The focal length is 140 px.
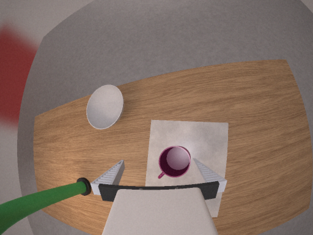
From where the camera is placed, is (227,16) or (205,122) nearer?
(205,122)

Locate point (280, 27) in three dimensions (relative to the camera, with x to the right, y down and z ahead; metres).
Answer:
(2.142, -1.560, 1.238)

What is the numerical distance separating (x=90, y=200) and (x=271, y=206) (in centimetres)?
80.1

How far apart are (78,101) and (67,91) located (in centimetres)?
179.7

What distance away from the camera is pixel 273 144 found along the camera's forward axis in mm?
370

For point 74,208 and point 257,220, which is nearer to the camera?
point 257,220

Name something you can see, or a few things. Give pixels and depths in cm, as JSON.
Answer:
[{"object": "mug", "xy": [174, 161], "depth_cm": 45.4}, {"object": "bowl", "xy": [105, 107], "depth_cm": 57.6}]

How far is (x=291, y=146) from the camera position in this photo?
341mm

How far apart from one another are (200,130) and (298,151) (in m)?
0.460

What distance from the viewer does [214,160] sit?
1.387ft

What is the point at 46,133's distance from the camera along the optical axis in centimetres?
67.8

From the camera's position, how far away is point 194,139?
0.457 meters

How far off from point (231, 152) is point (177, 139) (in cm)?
20.1

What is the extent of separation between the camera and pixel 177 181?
1.441ft

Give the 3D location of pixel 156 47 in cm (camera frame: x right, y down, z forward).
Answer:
(0.4, -95.4, 167.3)

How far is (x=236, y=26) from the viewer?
4.742ft

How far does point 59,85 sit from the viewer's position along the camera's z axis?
2101 millimetres

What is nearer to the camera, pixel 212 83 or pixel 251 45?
pixel 212 83
